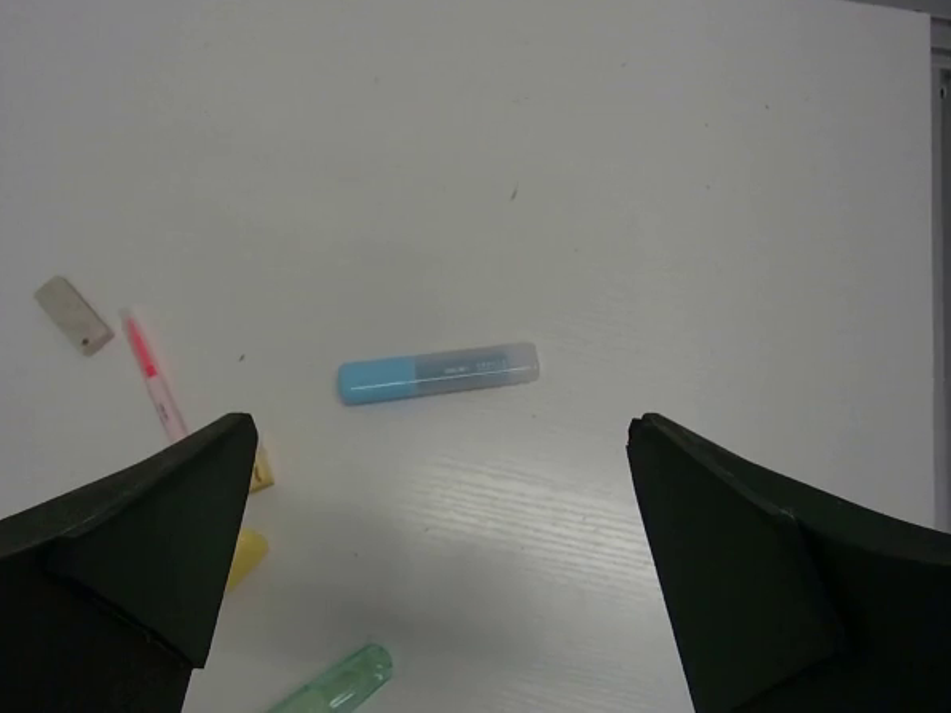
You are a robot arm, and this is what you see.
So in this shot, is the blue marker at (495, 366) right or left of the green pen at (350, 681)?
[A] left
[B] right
[B]
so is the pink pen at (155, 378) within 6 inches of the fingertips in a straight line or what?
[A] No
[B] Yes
[A]
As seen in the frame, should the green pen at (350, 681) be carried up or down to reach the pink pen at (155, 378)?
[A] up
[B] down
[A]
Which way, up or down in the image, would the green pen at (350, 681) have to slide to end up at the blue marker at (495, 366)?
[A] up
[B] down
[A]
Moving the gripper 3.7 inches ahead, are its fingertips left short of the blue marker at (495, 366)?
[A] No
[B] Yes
[B]
